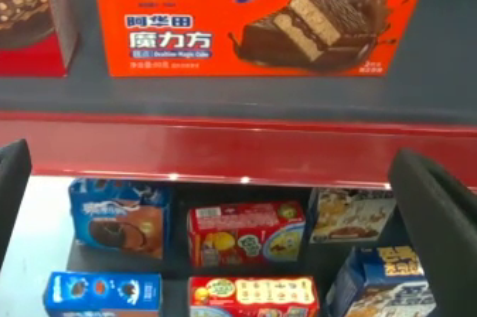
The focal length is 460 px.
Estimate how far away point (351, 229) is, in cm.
63.0
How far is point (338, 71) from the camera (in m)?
0.274
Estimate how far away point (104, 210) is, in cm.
60.8
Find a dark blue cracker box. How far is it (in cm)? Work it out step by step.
Location: (98, 303)
Edges: (44, 304), (160, 304)
Size in the image = 160 - 44 = 116 px
Physical size: about 13.1 cm
Distance = focal length * physical size / size in the image = 460 * 13.1 / 116 = 51.9 cm
